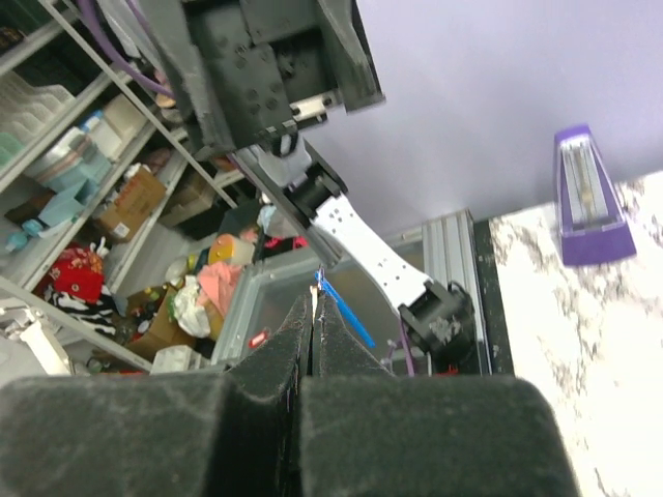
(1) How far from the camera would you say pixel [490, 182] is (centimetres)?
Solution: 73.5 centimetres.
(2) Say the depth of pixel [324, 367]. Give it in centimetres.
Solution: 8.3 centimetres.
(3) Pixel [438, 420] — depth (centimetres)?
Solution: 3.2 centimetres.
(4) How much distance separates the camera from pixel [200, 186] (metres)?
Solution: 2.643 metres.
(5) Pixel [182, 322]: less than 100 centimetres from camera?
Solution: No.
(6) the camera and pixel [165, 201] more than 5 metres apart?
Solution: No.
